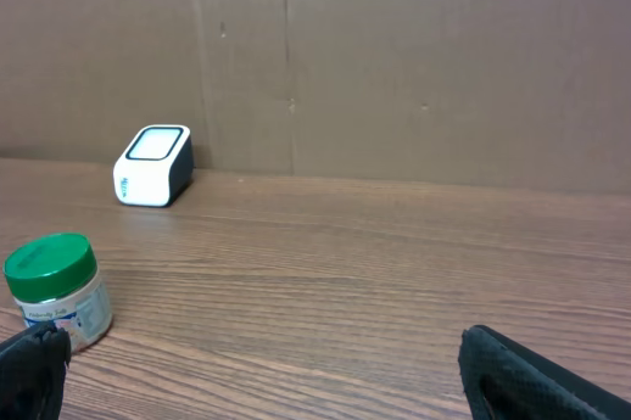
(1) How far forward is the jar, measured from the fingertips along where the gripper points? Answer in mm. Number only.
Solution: 175
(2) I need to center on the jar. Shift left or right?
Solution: left
